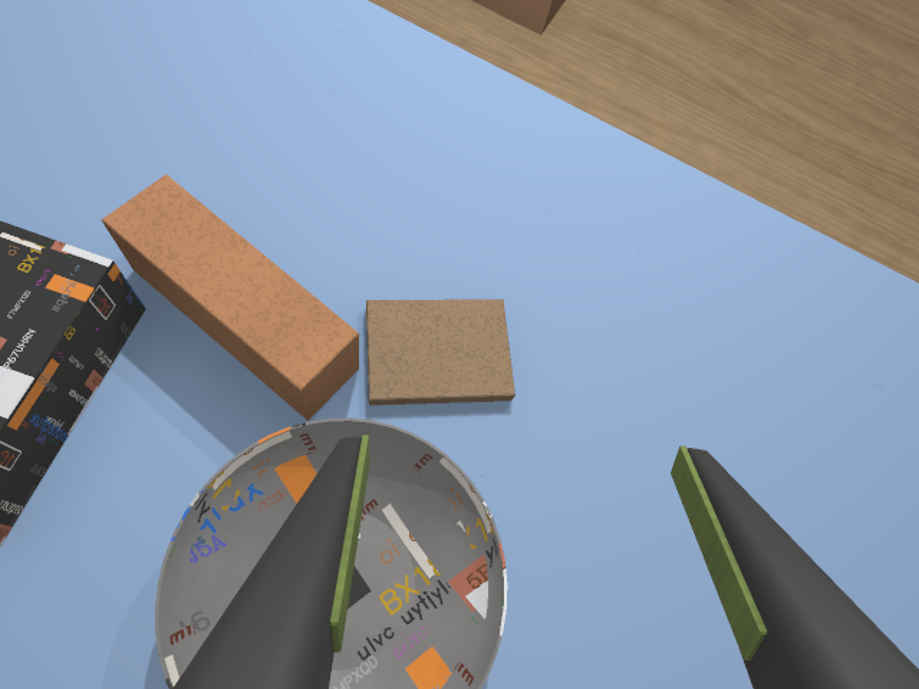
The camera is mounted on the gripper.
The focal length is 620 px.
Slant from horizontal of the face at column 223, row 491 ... 54°
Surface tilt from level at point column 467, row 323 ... 0°
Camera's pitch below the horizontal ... 65°
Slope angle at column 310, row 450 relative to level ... 47°
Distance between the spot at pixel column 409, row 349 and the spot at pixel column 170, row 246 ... 151 mm
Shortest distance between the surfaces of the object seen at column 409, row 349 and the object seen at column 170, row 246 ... 6 mm
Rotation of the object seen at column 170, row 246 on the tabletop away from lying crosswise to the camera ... 39°
